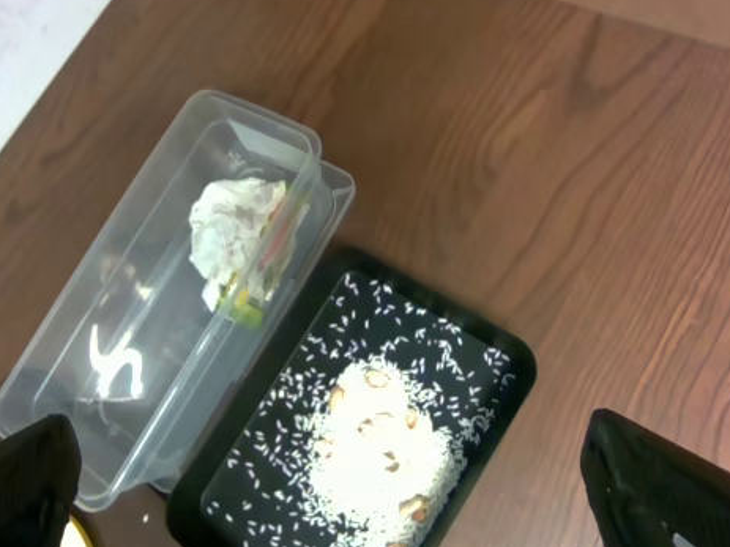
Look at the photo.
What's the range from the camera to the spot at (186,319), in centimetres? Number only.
46.6
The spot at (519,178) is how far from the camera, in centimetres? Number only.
45.6
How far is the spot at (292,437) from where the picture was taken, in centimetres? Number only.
42.5
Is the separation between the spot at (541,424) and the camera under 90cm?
Yes
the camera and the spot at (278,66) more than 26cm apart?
Yes
